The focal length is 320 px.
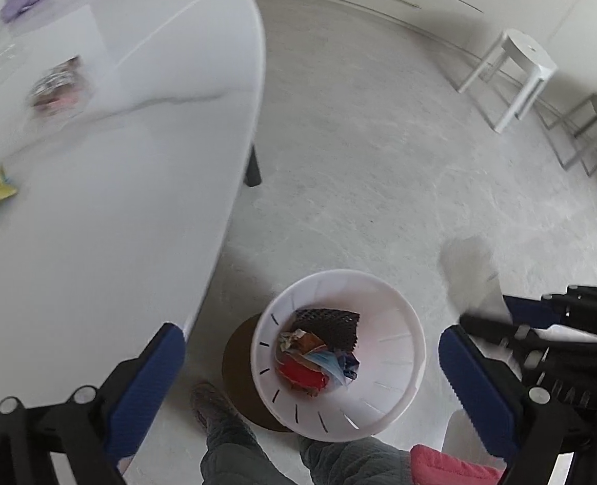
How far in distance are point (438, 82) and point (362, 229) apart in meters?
0.939

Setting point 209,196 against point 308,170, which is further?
point 308,170

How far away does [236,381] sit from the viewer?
643 mm

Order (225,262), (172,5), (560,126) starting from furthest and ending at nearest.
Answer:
1. (560,126)
2. (225,262)
3. (172,5)

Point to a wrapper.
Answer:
[55, 88]

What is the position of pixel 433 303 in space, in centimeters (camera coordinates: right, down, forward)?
(44.7, 20.2, 96.7)

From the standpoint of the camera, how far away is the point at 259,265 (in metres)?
0.978

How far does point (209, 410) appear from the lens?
768 millimetres

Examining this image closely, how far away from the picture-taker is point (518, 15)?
1010 millimetres

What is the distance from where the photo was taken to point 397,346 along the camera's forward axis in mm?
483

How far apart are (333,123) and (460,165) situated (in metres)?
0.551

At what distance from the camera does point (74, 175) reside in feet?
0.767

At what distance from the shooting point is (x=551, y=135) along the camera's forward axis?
130.3cm

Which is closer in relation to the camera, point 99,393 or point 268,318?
point 99,393

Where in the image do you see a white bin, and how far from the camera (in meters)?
(398, 321), 0.470 meters

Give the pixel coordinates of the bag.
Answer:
(465, 265)

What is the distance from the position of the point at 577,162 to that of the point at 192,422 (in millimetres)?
2267

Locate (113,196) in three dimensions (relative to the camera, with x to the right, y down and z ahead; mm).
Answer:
(-154, -39, 229)

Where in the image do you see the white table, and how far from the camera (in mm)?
[86,244], 214 mm

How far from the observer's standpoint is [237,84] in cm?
27.2

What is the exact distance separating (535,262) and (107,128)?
1422 millimetres
